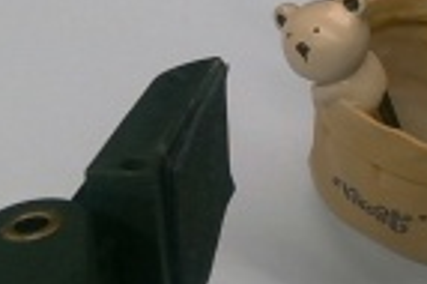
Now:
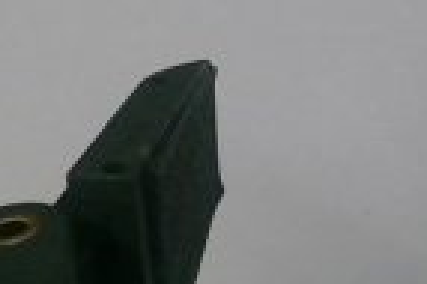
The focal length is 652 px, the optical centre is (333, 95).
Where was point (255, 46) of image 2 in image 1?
out of view
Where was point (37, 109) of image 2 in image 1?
out of view
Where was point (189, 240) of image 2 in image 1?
on the gripper
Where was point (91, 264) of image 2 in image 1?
on the gripper
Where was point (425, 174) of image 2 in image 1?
out of view
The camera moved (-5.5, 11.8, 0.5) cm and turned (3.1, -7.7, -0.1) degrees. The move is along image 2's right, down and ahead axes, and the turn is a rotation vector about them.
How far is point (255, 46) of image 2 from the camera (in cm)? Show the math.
Match in image 1: out of view, so can't triangulate
Depth ≈ 25.5 cm
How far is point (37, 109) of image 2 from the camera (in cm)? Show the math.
Match in image 1: out of view, so can't triangulate
Depth ≈ 25.0 cm
